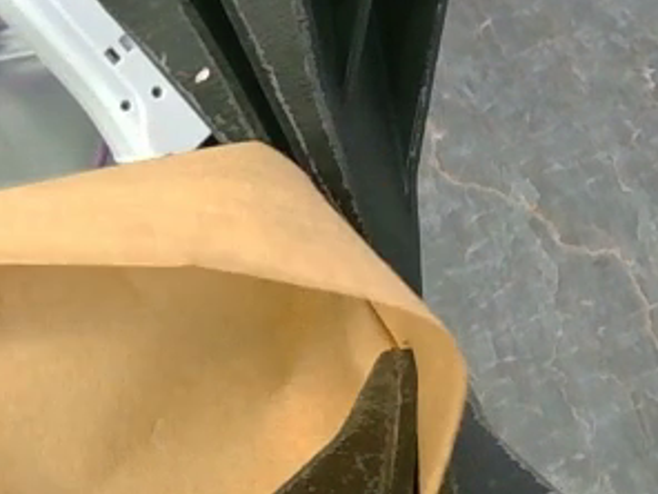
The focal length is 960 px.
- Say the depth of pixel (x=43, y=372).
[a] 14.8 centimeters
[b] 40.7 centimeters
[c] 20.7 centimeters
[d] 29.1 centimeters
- [a]
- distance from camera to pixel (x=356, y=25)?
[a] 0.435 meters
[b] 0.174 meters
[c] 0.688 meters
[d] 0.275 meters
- [b]
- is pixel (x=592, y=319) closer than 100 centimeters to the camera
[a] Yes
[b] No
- [a]
